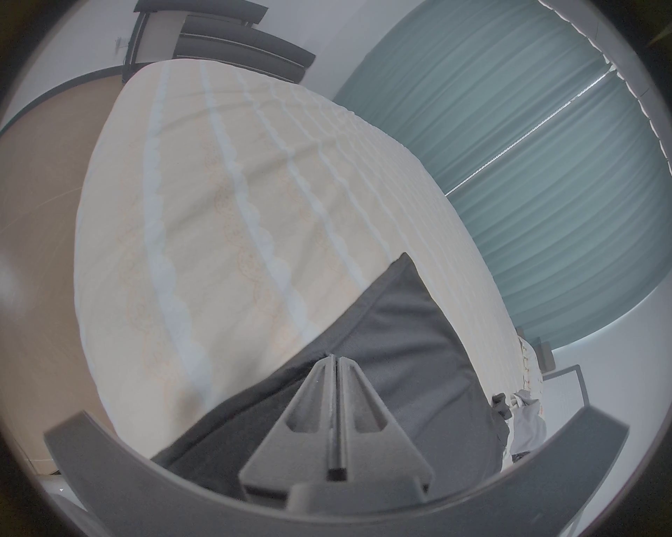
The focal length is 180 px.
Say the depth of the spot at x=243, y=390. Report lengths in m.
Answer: Approx. 0.09 m
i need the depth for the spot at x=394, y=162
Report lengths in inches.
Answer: Approx. 21 in
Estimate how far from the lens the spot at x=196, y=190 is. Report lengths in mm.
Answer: Approx. 117 mm
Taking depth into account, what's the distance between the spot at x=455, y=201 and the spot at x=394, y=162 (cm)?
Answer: Approx. 108 cm
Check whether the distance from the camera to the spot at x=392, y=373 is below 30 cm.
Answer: Yep
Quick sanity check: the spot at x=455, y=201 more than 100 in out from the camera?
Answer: Nope
